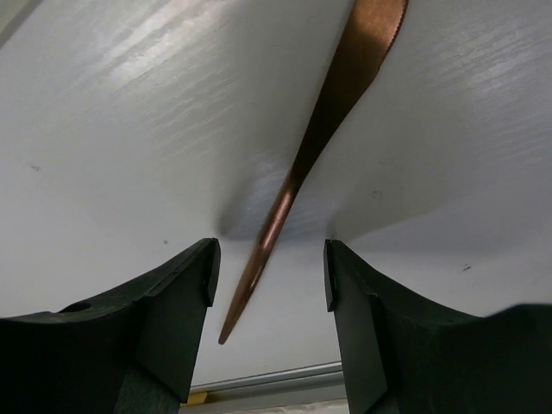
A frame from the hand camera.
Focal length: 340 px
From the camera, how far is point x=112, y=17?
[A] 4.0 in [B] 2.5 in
A
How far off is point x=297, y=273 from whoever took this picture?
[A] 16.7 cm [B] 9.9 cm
A
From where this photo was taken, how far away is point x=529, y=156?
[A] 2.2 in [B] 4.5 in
B
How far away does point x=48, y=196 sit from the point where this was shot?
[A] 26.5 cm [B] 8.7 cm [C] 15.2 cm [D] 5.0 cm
C
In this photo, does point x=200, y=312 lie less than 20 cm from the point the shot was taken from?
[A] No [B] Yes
B
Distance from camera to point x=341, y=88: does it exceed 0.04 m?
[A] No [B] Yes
B
